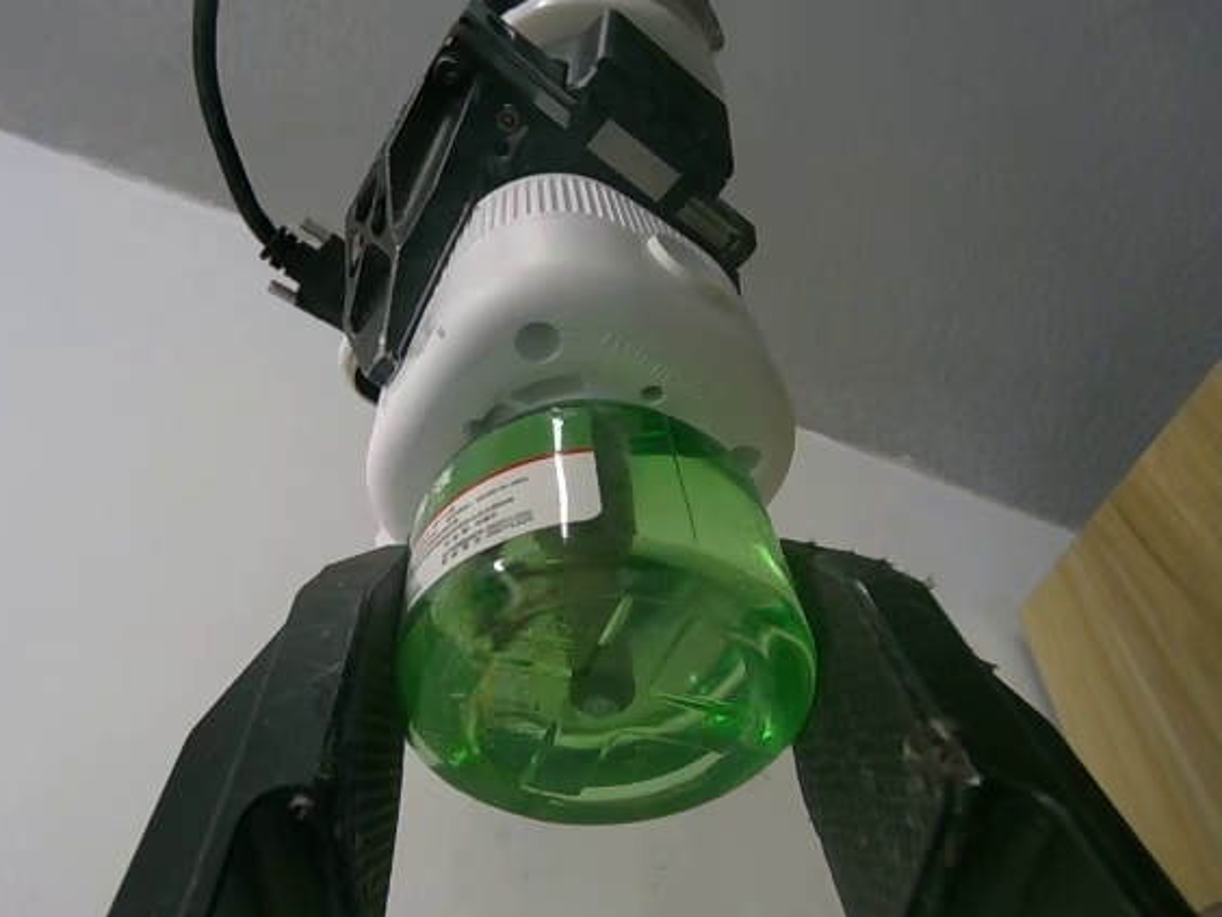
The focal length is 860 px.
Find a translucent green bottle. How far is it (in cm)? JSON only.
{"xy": [607, 644], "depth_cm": 8.3}
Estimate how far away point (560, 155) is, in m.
0.15
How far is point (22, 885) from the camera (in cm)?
27.9
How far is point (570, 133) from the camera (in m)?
0.15
